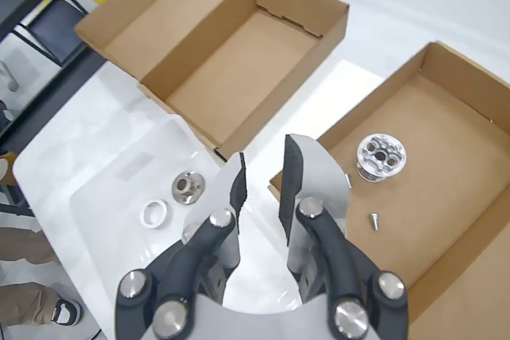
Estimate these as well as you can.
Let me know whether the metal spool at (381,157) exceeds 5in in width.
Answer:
Nope.
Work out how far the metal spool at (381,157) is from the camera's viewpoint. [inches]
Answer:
12.2
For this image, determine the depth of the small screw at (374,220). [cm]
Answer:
32.0
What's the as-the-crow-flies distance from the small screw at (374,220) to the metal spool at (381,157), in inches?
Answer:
3.3
